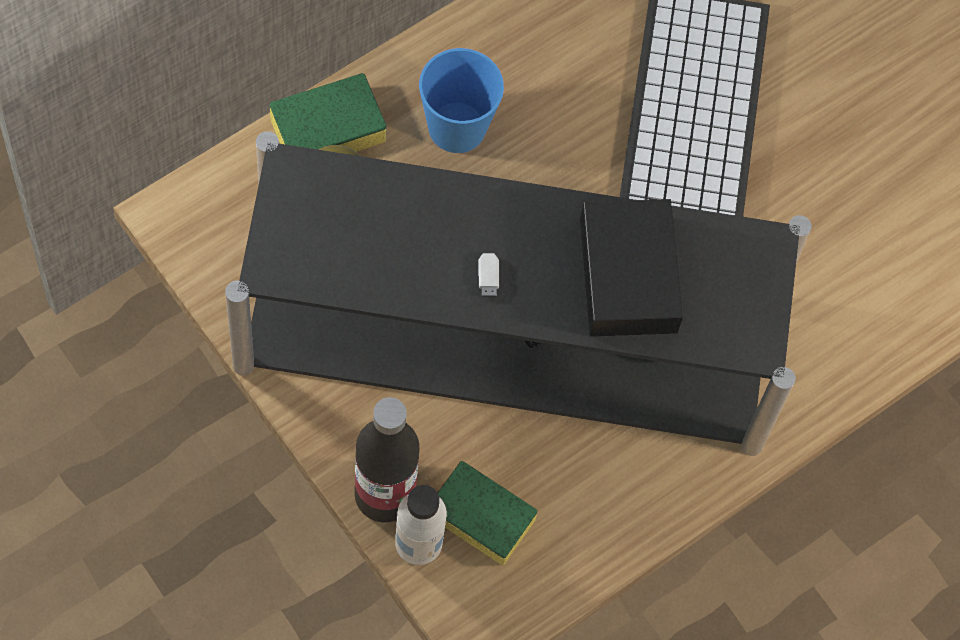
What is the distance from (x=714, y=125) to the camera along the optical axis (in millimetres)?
2626

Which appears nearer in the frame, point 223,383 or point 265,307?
point 265,307

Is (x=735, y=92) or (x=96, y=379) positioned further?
(x=96, y=379)

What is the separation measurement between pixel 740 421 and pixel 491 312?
321 millimetres

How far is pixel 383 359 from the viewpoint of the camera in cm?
251.3

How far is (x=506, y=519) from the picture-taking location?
2434mm

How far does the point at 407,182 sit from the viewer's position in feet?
7.84

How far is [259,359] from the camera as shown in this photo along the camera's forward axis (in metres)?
2.51

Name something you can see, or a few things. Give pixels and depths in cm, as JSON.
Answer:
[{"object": "cup", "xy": [460, 97], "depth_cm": 262.5}, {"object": "plug", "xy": [489, 274], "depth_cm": 234.7}]

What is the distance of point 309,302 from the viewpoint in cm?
233.5

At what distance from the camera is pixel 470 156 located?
261.5 cm

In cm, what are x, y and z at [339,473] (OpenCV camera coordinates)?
(-14.0, 15.2, 247.3)

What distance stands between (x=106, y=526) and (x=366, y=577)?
341mm

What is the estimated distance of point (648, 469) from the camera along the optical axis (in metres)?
2.49

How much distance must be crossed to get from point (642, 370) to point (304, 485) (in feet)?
2.74

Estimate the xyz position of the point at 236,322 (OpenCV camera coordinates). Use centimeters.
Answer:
(-23.2, 0.2, 237.8)

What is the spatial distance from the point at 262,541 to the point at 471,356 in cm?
78.2

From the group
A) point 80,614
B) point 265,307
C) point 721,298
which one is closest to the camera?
point 721,298
